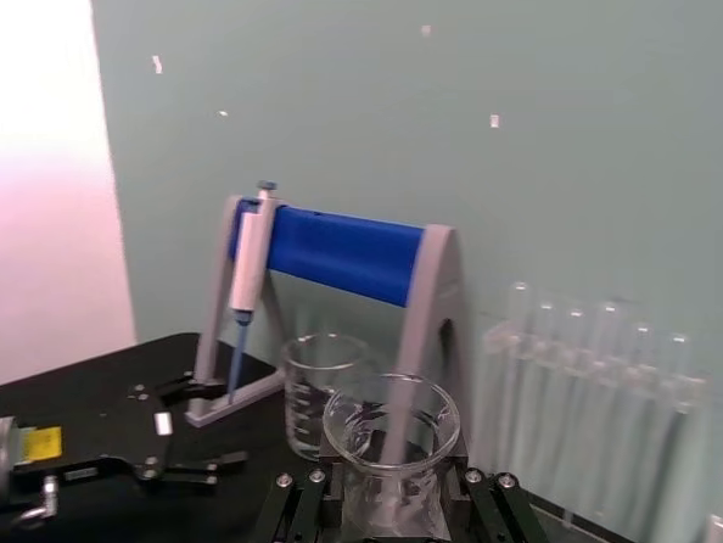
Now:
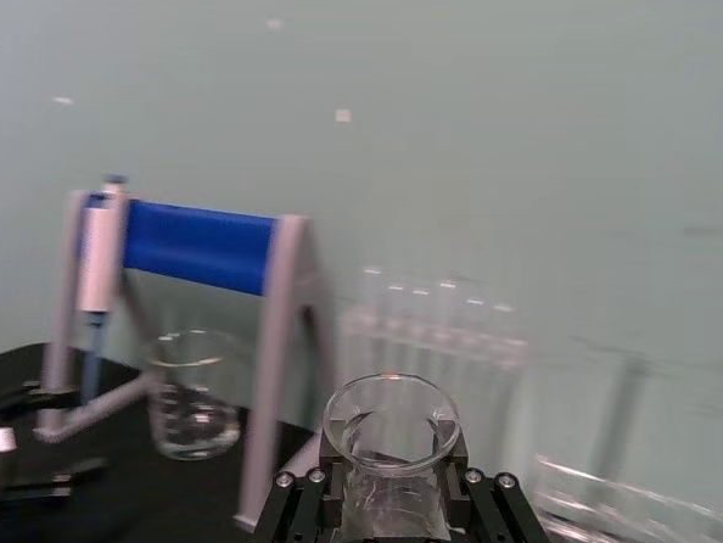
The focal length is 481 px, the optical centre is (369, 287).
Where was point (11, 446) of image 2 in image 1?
[169, 430]
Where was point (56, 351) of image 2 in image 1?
[206, 343]
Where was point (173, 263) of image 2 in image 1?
[315, 268]
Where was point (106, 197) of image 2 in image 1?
[258, 203]
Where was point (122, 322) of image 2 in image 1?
[262, 321]
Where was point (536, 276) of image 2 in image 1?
[722, 304]
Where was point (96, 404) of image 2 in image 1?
[236, 395]
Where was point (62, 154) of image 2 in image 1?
[222, 163]
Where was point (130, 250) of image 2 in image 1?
[275, 253]
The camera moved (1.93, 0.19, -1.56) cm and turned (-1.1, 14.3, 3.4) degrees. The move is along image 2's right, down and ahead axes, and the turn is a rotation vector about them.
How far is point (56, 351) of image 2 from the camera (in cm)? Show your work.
In image 1: (206, 343)
Lens distortion: small
With the camera's turn undone = (206, 343) rotated by (1.1, -14.3, -3.4) degrees = (61, 355)
Disparity in x = 61 - 56 = 5 px, too small to triangulate
Depth ≈ 51.2 cm
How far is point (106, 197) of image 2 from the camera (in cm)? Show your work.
In image 1: (258, 203)
Lens distortion: small
With the camera's turn undone = (258, 203) rotated by (1.1, -14.3, -3.4) degrees = (114, 196)
Disparity in x = 114 - 106 = 8 px, too small to triangulate
Depth ≈ 46.7 cm
